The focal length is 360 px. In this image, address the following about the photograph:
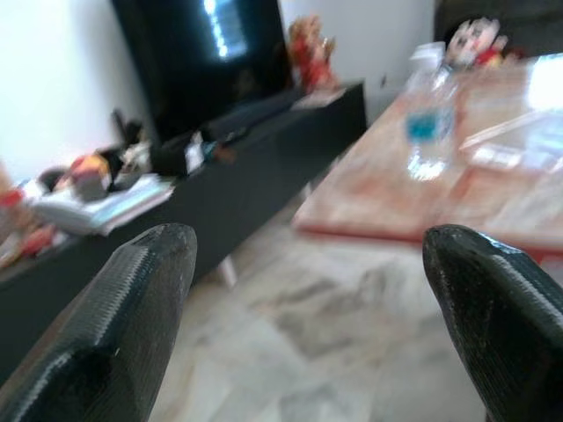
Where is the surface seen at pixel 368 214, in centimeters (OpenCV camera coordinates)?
(9.1, 0.1, 38.3)

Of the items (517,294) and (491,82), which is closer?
(517,294)

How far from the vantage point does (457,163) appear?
0.434m

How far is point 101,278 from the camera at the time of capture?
0.222 feet

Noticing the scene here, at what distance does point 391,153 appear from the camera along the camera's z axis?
0.515 m

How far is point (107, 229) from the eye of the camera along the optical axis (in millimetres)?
886

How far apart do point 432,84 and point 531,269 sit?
0.376 metres

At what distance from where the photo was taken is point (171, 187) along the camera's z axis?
1.023 m

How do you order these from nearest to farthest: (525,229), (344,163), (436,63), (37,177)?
(525,229), (436,63), (344,163), (37,177)

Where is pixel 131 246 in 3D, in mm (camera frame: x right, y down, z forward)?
(-32, 7, 78)

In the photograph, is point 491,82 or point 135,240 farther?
point 491,82

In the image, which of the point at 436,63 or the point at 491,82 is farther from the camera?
the point at 491,82

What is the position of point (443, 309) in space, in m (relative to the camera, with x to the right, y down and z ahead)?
(0.041, 0.024, 0.091)

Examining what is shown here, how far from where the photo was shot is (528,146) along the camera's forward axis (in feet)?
1.457

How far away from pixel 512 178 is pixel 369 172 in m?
0.160

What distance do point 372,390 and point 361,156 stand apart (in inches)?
28.71

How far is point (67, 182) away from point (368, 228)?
103.6cm

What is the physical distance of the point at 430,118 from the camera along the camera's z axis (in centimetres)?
40.5

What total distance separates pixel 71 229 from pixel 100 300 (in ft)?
3.282

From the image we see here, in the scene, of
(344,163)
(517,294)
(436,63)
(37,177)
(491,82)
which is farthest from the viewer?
(37,177)

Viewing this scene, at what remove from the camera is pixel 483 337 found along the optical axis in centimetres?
7.2

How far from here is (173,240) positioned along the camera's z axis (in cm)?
8.4
